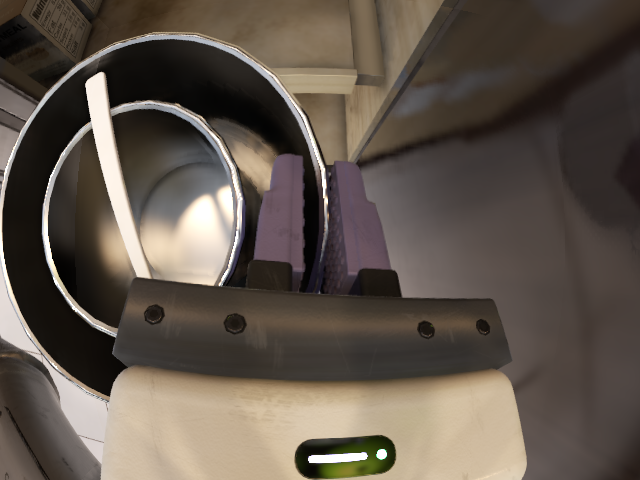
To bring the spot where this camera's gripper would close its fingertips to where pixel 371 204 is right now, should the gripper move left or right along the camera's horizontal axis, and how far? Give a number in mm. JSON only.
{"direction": "right", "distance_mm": 21}

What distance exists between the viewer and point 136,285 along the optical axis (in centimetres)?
6.1

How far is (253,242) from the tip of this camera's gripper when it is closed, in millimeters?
53

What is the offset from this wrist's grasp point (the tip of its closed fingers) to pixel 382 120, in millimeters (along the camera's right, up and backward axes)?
(91, 147, -278)

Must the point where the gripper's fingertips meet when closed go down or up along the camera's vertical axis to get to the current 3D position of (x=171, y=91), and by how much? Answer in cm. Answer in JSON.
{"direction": "up", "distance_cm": 6.8}

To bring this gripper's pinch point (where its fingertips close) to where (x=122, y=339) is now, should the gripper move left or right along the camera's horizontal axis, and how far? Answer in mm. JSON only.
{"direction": "left", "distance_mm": 37}

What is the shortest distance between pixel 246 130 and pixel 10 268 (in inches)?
6.68

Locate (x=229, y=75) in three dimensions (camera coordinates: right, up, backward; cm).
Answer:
(-4.4, 7.9, -13.1)

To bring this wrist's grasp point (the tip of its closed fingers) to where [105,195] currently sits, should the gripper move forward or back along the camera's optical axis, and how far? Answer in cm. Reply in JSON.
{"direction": "forward", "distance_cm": 3.0}

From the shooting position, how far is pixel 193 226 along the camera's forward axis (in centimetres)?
21.9

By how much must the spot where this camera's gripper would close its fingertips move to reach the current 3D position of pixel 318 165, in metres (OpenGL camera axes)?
(0.003, 0.008, 0.016)

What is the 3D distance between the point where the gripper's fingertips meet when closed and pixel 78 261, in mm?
128

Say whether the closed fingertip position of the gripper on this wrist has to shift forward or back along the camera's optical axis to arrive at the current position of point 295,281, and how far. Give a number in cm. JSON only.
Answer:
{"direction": "back", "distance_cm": 4.4}

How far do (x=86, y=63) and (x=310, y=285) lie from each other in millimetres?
150

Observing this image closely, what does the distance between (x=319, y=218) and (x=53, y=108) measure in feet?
0.49

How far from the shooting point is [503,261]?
0.18 metres

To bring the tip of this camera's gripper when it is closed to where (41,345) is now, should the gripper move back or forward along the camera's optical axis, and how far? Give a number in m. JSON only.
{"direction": "back", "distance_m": 0.027}

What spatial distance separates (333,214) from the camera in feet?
0.35

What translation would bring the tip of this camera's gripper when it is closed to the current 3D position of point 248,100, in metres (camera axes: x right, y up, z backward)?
(-0.033, 0.053, -0.018)

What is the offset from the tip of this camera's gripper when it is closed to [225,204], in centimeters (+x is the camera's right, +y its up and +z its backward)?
(-6.6, 0.6, -9.2)
